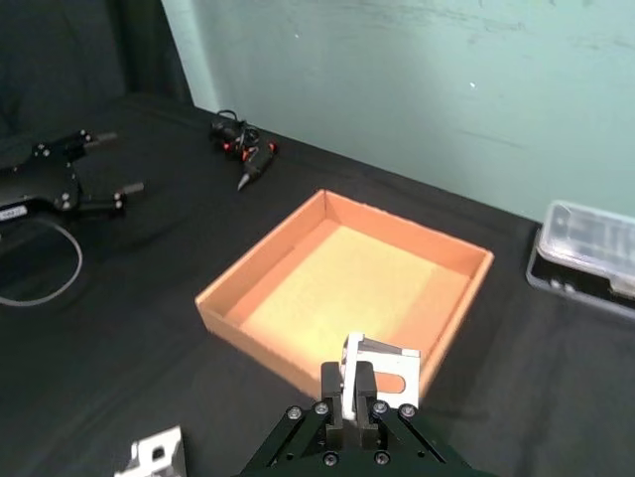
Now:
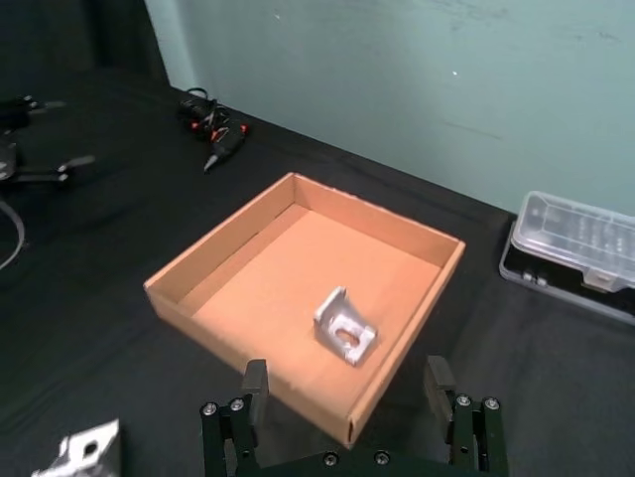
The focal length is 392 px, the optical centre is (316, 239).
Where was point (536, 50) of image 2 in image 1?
[553, 60]
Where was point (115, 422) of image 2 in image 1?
[177, 429]
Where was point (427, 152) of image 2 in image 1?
[446, 161]
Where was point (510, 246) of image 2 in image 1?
[537, 255]
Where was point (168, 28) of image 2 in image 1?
[190, 50]
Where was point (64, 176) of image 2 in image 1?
[119, 203]
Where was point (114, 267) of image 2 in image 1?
[162, 284]
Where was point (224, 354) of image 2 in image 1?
[272, 364]
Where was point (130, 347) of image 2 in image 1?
[183, 359]
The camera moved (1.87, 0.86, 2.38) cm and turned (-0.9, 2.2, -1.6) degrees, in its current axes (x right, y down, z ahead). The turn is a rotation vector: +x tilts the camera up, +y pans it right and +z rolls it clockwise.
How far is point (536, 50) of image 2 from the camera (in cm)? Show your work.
In image 1: (553, 60)
Lens distortion: small
With the camera's turn undone = (553, 60) rotated by (0.9, -2.2, 1.6) degrees = (539, 63)
Shift in y = 63 − 50 = 13 px
Pixels from centre = 63 − 239 = -176 px
Depth = (focal length × move down − pixels from centre × move ahead) / shift = (392 × 0.86 − (-176) × 2.38) / 13 = (337.12 − (-418.88)) / 13 = 756 / 13 = 58.2 cm
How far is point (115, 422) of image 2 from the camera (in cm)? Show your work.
In image 1: (177, 429)
Lens distortion: small
With the camera's turn undone = (177, 429) rotated by (0.9, -2.2, 1.6) degrees = (156, 420)
Shift in x = 156 − 115 = 41 px
Pixels from centre = 156 − 316 = -160 px
Depth = (focal length × move right − pixels from centre × move ahead) / shift = (392 × 1.87 − (-160) × 2.38) / 41 = (733.04 − (-380.8)) / 41 = 1113.84 / 41 = 27.2 cm
